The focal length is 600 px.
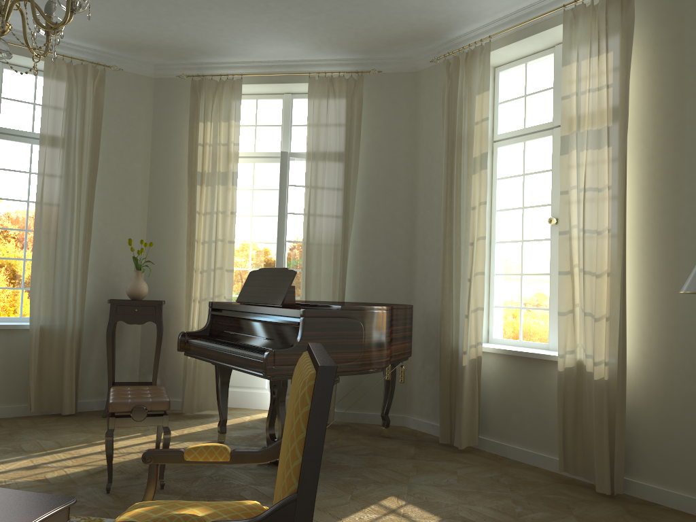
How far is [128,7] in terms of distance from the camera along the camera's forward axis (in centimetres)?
508

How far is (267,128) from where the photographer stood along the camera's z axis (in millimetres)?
6562

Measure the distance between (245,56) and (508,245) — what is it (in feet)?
10.4

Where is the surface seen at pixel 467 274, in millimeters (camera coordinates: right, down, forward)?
(989, 115, 4996)

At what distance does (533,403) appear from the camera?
4.66m

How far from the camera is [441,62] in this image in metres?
5.73

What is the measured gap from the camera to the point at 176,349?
6254 millimetres

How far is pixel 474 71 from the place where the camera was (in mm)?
5148

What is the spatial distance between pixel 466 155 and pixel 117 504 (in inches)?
146

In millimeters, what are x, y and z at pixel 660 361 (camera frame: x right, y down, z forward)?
(2020, 648, 3898)

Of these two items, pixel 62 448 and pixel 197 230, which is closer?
pixel 62 448

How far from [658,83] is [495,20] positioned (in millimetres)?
1577

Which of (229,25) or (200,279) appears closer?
(229,25)

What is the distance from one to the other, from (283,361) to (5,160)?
4046mm

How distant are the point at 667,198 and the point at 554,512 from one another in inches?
83.4

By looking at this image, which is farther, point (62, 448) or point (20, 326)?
point (20, 326)

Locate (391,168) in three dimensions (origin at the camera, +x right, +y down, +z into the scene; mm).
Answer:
(429, -923, 5996)

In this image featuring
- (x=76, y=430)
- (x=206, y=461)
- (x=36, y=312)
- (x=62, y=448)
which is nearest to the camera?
(x=206, y=461)

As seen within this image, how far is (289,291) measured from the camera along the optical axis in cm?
418

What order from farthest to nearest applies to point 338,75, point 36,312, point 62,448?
1. point 338,75
2. point 36,312
3. point 62,448

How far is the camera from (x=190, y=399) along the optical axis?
597 centimetres

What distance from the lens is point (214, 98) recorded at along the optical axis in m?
6.16

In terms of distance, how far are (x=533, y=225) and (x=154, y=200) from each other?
3857mm
